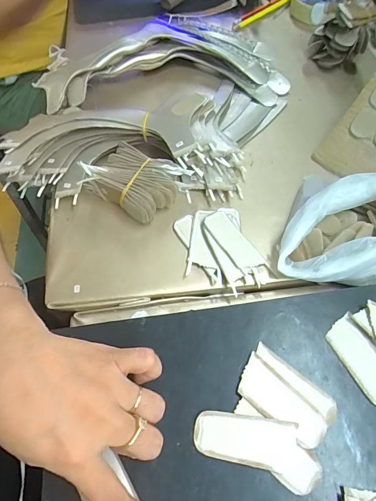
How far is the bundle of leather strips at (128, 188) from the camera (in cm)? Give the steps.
Edges: (79, 163), (156, 212)
Physical span ≈ 9.9 cm
Apparent span = √((156 - 79)² + (212 - 163)²) = 91 px
Focal length ≈ 350 px
Depth = focal length · physical span / apparent span = 350 · 9.9 / 91 = 38.1 cm
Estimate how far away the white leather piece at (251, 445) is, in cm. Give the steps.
Edges: (193, 428), (294, 450)
Physical span ≈ 7.4 cm
Apparent span = √((294 - 193)² + (450 - 428)²) = 103 px
Depth = focal length · physical span / apparent span = 350 · 7.4 / 103 = 25.1 cm
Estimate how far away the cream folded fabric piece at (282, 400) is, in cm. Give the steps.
Edges: (243, 369), (319, 442)
Physical span ≈ 8.0 cm
Apparent span = √((319 - 243)² + (442 - 369)²) = 105 px
Depth = focal length · physical span / apparent span = 350 · 8.0 / 105 = 26.7 cm
